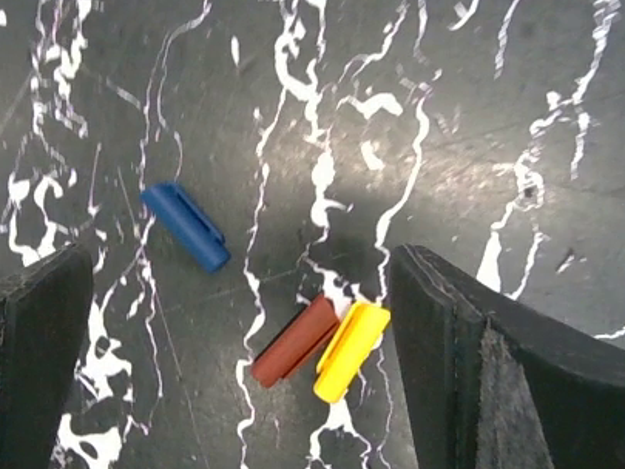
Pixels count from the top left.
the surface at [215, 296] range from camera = 245 millimetres
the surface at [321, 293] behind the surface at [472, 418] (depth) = 139 millimetres
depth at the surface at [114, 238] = 245 millimetres
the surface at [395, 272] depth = 145 millimetres
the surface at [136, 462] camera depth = 250 millimetres
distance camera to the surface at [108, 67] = 241 millimetres
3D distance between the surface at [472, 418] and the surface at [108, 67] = 205 millimetres
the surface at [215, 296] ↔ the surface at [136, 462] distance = 75 millimetres
